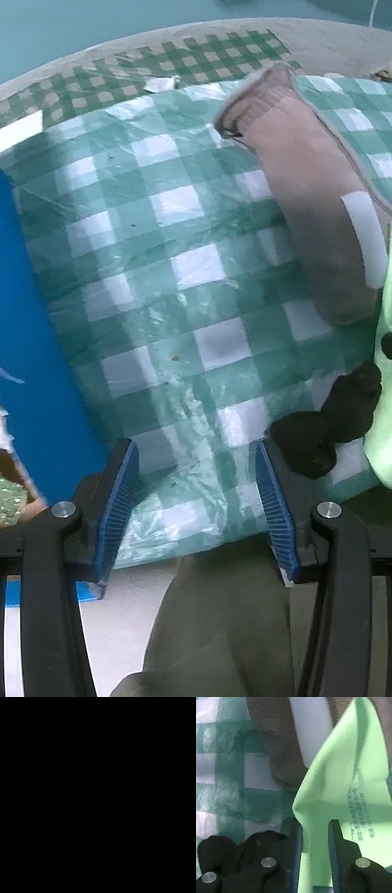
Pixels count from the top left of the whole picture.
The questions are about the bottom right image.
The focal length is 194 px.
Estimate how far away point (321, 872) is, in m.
0.14
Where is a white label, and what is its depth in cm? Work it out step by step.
Position in the image: (304, 700)
Opposite edges: (292, 712), (327, 702)
Size in pixels = sqrt((327 - 292)**2 + (712 - 702)**2) = 36 px
Physical size ~ 1.9 cm
Distance = focal length * physical size / size in pixels = 194 * 1.9 / 36 = 10.2 cm
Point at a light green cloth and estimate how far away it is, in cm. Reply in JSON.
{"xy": [347, 774], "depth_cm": 11.6}
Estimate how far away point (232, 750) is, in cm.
15.6
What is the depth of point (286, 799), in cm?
15.0
